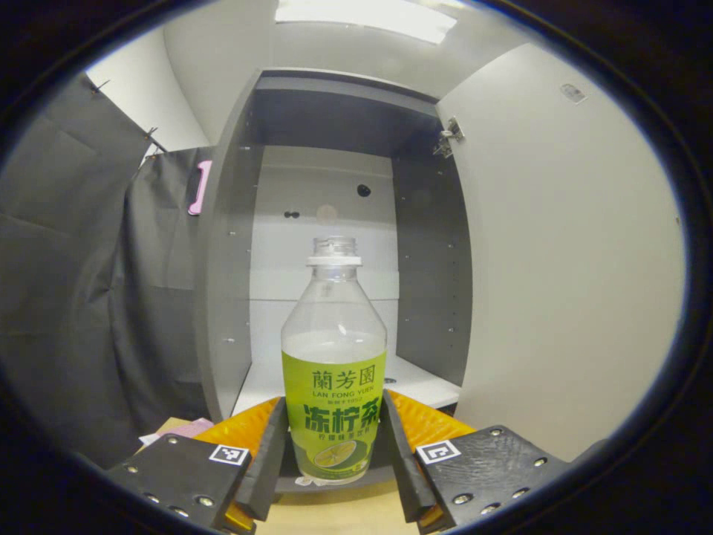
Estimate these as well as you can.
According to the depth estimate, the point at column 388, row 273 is 24 inches from the camera.
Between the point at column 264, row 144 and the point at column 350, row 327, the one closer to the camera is the point at column 350, row 327.
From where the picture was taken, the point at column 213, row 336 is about 9 inches away.
